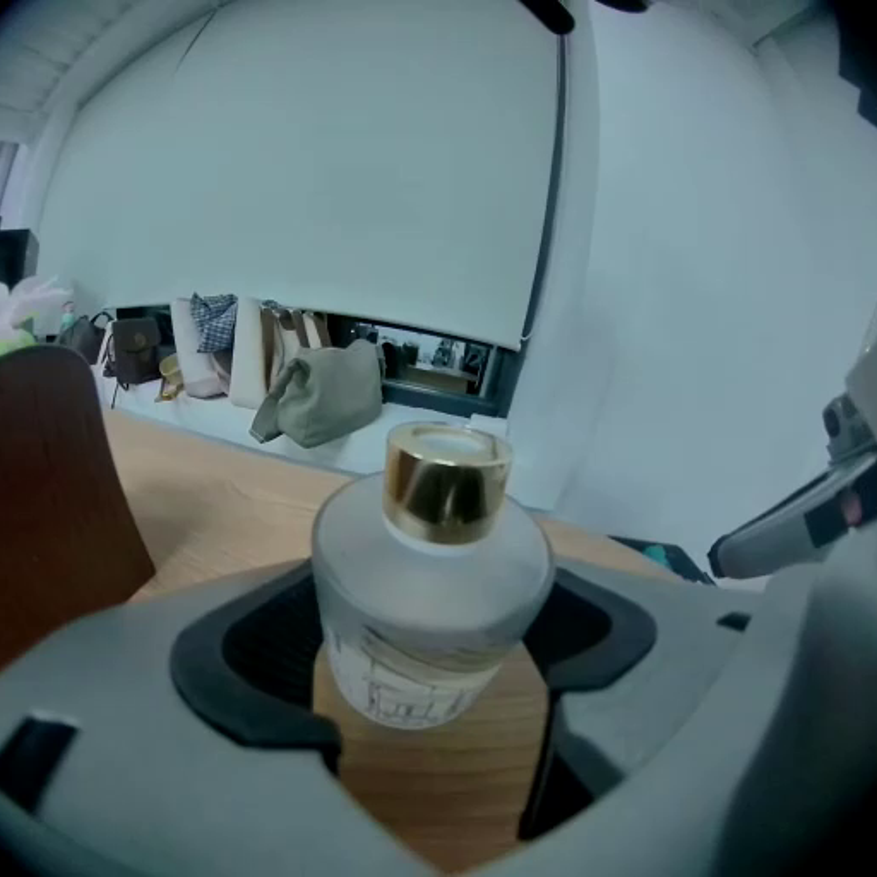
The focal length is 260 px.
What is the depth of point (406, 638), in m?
0.07
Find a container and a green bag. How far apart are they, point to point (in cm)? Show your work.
Container: at (432, 591), depth: about 7.3 cm
Green bag: at (317, 389), depth: about 41.3 cm
Difference across the image: about 22.0 cm
Depth difference = 41.3 - 7.3 = 34.0 cm
Total distance = sqrt(difference across the image^2 + depth difference^2) = sqrt(22.0^2 + 34.0^2) = 40.5 cm
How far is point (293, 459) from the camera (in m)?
0.55
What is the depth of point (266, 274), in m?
0.59
